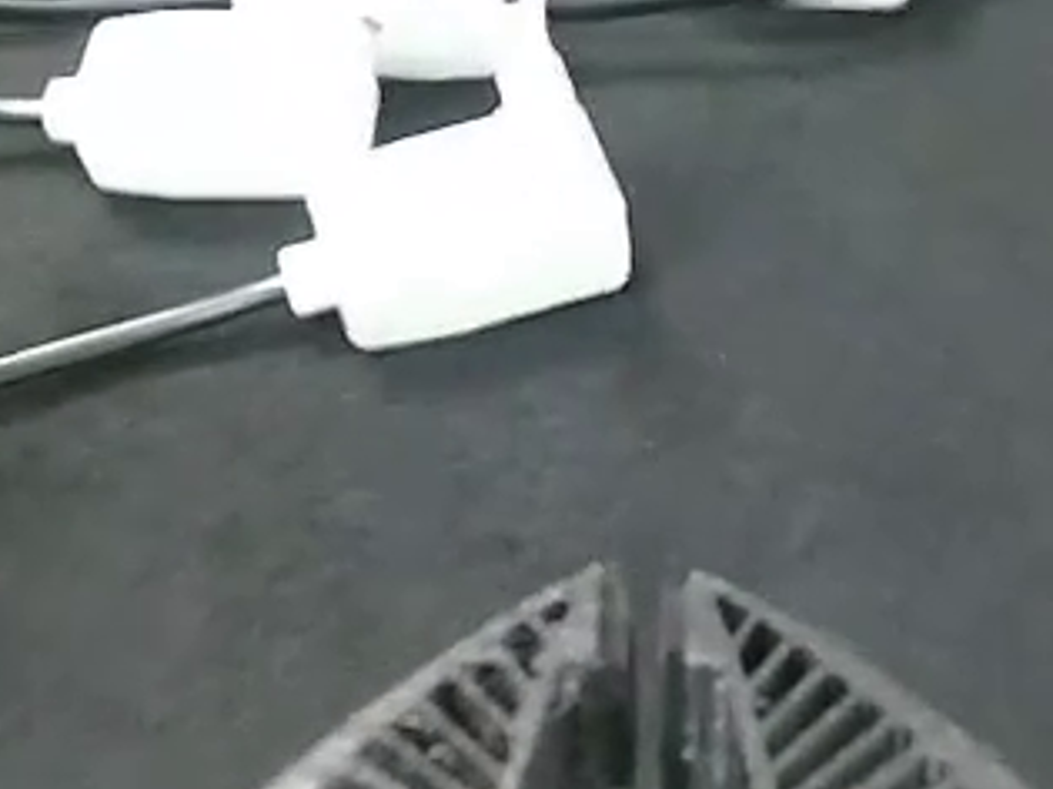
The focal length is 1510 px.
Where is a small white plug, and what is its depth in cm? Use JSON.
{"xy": [473, 225], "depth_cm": 24.2}
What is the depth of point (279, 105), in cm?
25.5
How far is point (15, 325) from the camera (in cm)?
24.6
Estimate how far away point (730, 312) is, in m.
0.249
